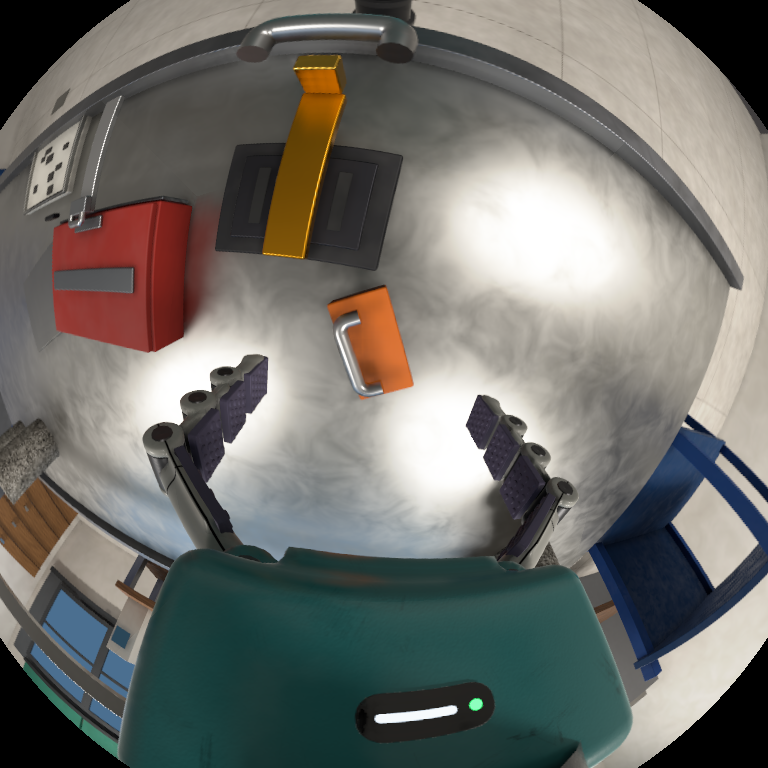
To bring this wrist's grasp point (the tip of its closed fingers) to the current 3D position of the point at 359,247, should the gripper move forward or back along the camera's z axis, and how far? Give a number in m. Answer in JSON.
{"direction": "forward", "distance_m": 0.026}

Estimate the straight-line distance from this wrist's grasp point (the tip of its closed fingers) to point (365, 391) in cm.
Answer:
7.2

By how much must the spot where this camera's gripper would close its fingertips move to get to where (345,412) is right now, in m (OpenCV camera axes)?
(-0.034, 0.024, 0.133)

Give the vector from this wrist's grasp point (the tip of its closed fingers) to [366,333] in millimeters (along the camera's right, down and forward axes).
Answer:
(-8, -46, 72)

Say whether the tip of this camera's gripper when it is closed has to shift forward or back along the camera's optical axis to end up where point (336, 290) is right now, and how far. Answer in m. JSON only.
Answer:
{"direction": "forward", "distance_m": 0.081}

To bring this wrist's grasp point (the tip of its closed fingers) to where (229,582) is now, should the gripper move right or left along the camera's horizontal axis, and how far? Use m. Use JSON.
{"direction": "left", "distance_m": 0.017}

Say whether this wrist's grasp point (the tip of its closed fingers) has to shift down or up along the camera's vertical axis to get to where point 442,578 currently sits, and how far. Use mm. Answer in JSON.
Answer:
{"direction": "down", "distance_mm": 30}

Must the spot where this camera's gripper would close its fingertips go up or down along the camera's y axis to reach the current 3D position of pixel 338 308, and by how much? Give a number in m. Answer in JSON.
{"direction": "up", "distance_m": 0.065}

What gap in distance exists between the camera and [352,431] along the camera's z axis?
292mm

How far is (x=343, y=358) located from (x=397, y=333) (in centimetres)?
4.9

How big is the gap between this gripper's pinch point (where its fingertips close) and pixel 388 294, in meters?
0.097

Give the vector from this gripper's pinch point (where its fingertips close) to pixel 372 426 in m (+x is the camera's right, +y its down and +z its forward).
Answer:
(-0.006, 0.040, 0.140)

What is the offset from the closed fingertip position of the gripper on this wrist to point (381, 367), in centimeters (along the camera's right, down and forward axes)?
(0.4, -1.9, 8.5)

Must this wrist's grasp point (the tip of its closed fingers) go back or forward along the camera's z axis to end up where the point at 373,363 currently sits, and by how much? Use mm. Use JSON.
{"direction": "forward", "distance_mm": 84}

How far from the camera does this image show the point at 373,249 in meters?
0.176

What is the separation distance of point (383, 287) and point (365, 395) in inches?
3.43

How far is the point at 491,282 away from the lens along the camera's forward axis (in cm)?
22.6

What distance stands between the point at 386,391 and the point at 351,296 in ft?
0.287

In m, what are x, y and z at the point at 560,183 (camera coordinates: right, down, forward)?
(0.170, -0.193, 0.179)

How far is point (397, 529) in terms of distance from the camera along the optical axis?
36.9cm
